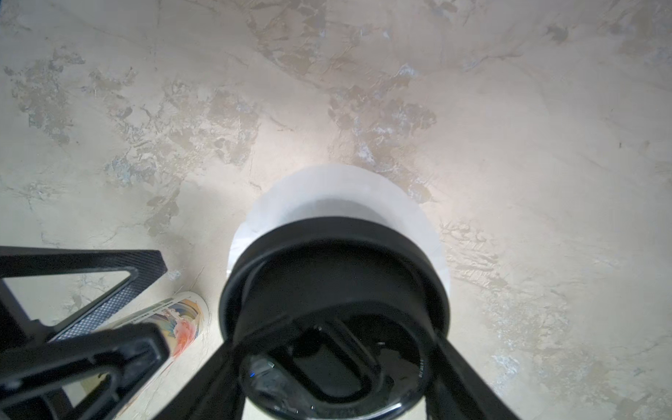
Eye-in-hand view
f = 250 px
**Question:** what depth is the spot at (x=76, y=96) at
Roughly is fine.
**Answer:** I'd estimate 35 centimetres.

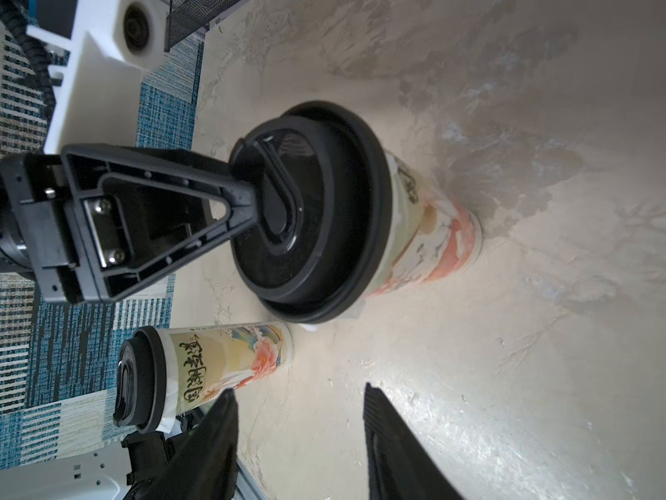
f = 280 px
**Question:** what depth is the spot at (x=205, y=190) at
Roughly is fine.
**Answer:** I'd estimate 13 centimetres.

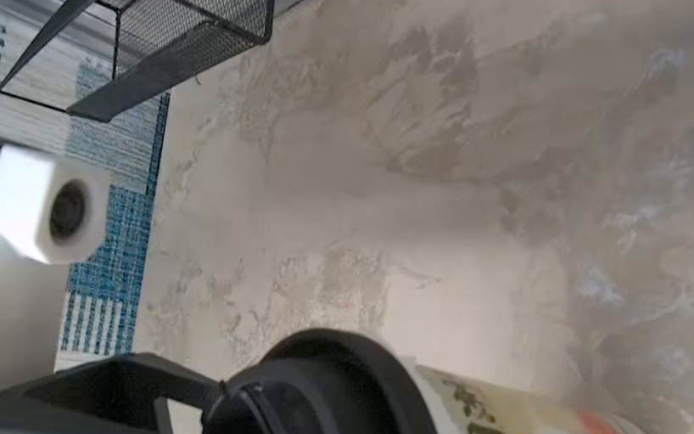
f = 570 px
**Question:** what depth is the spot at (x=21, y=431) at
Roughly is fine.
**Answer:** I'd estimate 15 centimetres.

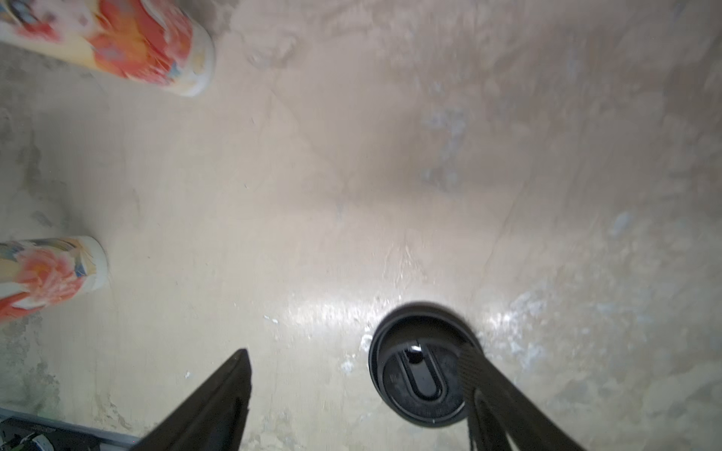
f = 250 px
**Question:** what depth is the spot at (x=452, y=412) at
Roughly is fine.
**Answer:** I'd estimate 19 centimetres.

